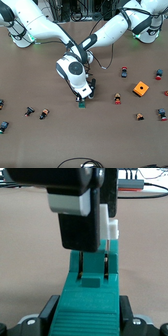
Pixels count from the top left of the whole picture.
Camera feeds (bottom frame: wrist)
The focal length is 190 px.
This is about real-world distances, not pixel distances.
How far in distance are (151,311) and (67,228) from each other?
0.349ft

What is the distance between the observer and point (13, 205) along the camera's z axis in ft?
1.491

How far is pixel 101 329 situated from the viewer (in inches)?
4.60

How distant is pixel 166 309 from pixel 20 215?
331 mm

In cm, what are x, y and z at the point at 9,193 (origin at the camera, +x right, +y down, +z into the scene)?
(-21.4, -17.2, 56.8)

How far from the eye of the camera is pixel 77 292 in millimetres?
144

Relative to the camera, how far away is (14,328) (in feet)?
0.407

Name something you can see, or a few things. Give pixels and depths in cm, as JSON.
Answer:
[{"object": "load switch", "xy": [89, 307], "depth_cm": 13.1}]

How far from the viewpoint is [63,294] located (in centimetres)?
14.4

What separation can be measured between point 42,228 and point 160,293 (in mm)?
226

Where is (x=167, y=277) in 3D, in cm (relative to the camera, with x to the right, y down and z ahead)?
(9.3, 2.8, 20.2)

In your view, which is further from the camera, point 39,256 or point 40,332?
point 39,256

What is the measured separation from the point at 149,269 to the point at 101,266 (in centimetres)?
8.5

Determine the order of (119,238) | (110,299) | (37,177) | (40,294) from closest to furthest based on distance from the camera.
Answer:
(37,177) → (110,299) → (40,294) → (119,238)

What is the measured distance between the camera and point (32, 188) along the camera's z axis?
615 millimetres

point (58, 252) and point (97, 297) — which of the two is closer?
point (97, 297)

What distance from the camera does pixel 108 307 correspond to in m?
0.130

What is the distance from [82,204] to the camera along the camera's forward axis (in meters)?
0.095
